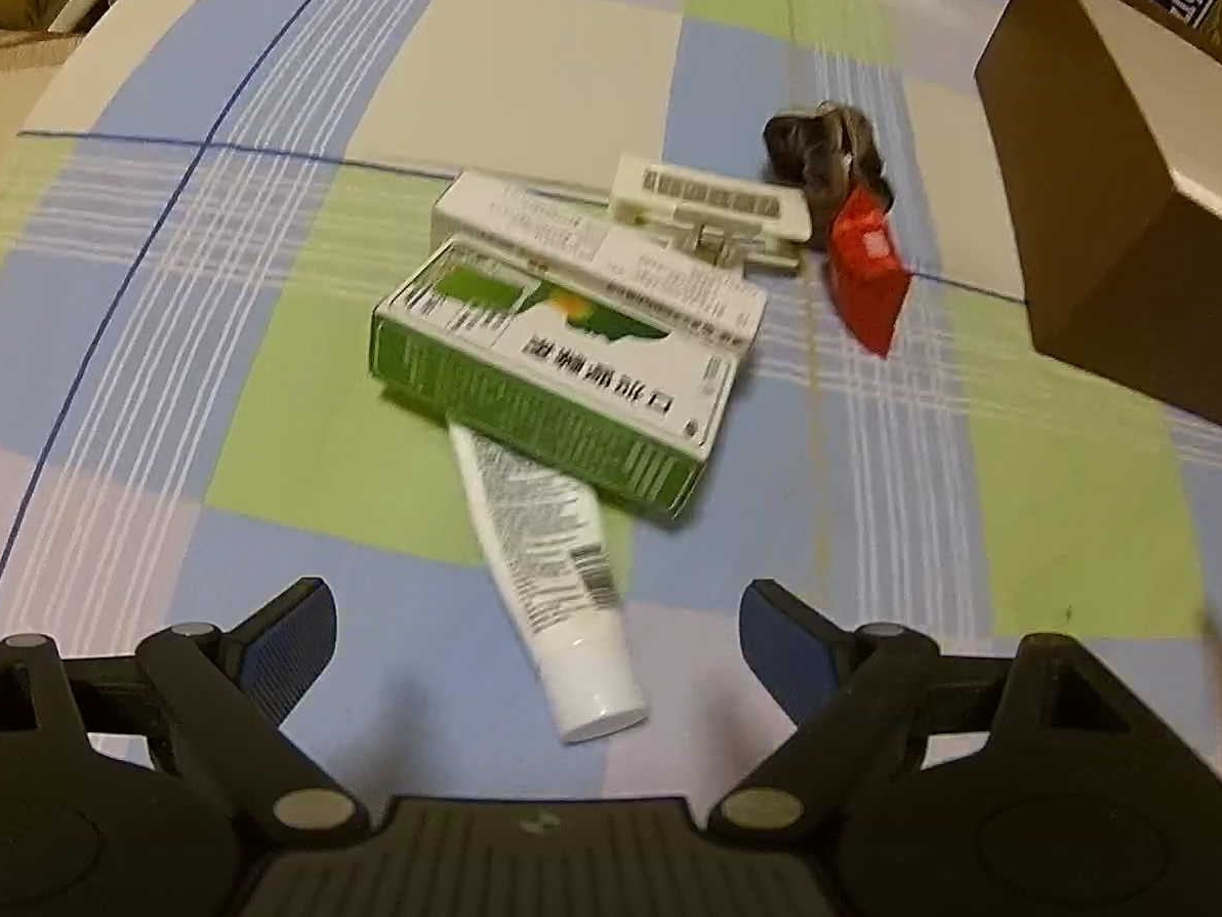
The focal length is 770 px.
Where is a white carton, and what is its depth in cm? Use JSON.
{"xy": [612, 249], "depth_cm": 27.2}
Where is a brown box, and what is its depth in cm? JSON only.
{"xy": [1176, 249], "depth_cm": 23.6}
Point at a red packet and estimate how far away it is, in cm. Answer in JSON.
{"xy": [865, 268], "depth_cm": 28.7}
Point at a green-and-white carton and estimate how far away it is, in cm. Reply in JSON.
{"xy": [550, 383], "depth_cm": 23.7}
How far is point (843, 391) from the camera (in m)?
0.297
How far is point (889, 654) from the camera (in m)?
0.090
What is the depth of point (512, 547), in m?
0.235
